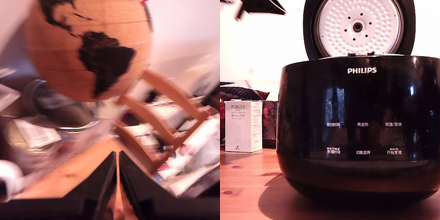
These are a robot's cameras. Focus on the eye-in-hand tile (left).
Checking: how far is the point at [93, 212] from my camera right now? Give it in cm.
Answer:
The camera is 6.7cm from the point at [93, 212].
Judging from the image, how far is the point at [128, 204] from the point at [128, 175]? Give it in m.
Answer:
Just about 0.013m.
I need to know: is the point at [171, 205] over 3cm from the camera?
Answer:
yes
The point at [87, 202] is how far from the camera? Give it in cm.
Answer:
Somewhere near 6.2cm.
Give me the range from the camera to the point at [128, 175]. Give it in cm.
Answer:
Depth: 9.7cm.
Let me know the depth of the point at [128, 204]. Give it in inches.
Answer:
It's about 3.8in away.
